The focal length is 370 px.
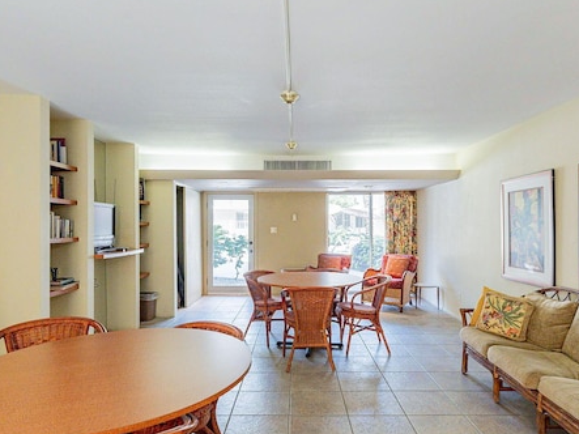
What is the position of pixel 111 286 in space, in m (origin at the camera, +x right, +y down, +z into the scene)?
(-2.30, 0.91, 4.92)

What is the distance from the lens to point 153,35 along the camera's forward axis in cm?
212

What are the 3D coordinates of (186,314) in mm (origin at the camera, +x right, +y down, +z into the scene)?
(-1629, 1545, 5951)

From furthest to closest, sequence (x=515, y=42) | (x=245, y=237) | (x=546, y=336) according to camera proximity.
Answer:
(x=245, y=237)
(x=546, y=336)
(x=515, y=42)

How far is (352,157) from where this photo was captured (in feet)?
18.2

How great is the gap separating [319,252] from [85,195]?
15.6 feet

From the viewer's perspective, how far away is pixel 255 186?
254 inches

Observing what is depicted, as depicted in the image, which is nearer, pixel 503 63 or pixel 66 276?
pixel 503 63

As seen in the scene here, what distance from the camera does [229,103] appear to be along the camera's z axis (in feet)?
10.8

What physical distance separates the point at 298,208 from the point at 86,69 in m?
5.32

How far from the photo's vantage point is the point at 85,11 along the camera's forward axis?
1877mm

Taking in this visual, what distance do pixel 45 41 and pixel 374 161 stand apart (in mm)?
4317

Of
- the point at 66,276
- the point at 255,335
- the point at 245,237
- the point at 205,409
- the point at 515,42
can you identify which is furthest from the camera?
the point at 245,237

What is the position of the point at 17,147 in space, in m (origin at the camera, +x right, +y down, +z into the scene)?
(-2.21, -0.57, 3.12)

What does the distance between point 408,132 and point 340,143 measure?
2.87 ft

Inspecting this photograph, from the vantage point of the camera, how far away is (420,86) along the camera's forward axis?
9.38 ft

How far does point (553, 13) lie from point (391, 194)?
5.51 m

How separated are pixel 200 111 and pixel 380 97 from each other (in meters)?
1.64

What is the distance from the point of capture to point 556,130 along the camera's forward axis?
11.0 ft

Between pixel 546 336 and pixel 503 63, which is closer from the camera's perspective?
pixel 503 63

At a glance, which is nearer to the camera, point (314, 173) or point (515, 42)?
point (515, 42)

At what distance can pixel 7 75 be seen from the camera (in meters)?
2.70

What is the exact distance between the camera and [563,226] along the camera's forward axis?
128 inches
